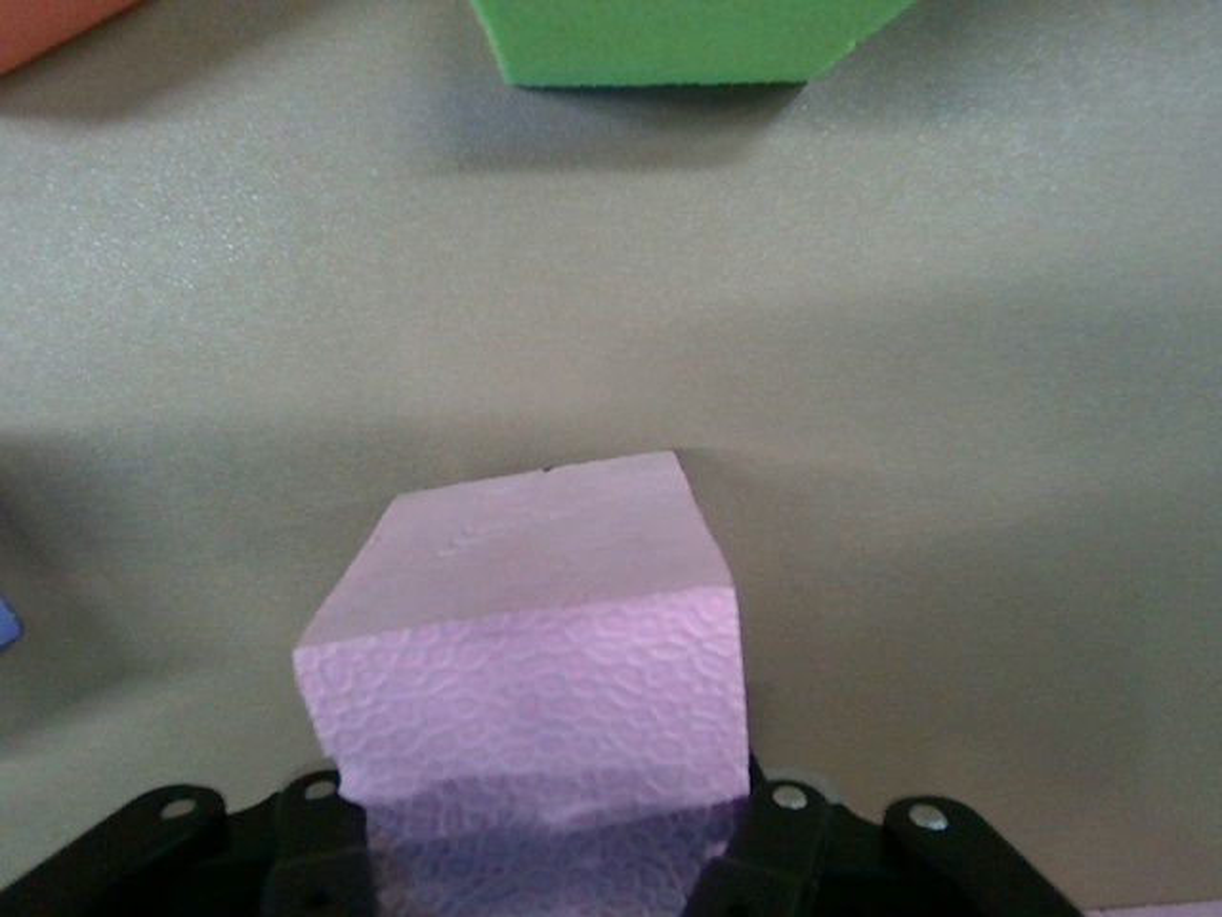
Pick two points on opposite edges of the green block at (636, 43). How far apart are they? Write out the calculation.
Real size ≈ 6.0 cm
Endpoints: (487, 43), (860, 43)
Size in the image = 860 - 487 = 373 px
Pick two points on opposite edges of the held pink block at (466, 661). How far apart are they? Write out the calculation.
Real size ≈ 5.8 cm
Endpoints: (298, 687), (738, 621)
Size in the image = sqrt((738 - 298)^2 + (687 - 621)^2) = 445 px
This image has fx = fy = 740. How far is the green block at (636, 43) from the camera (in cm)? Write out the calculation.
Depth = focal length * real size / size in the image = 740 * 6.0 / 373 = 11.9 cm
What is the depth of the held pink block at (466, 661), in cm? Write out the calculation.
Depth = focal length * real size / size in the image = 740 * 5.8 / 445 = 9.6 cm
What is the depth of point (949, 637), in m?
0.173
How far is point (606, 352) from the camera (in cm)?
15.7
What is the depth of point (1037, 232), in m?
0.153
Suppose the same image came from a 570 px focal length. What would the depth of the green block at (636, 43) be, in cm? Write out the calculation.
Depth = focal length * real size / size in the image = 570 * 6.0 / 373 = 9.2 cm
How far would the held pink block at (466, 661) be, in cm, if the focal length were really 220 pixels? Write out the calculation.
Depth = focal length * real size / size in the image = 220 * 5.8 / 445 = 2.9 cm
